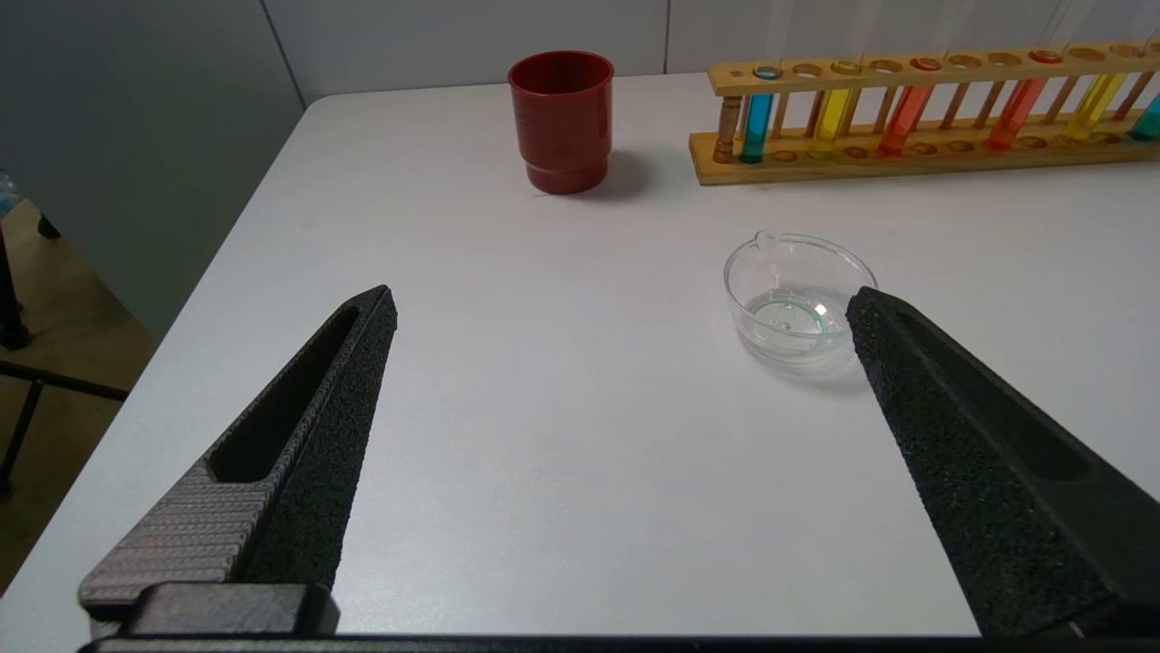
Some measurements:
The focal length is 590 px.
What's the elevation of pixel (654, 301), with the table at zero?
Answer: Approximately 0.0 cm
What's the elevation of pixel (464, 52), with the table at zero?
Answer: Approximately 3.0 cm
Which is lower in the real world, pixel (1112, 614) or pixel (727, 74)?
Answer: Pixel (727, 74)
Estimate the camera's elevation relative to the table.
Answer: Approximately 28.5 cm
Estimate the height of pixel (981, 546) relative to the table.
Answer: Approximately 20.0 cm
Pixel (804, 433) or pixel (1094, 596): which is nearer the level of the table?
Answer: Pixel (804, 433)
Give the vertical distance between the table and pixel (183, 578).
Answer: Approximately 22.1 cm
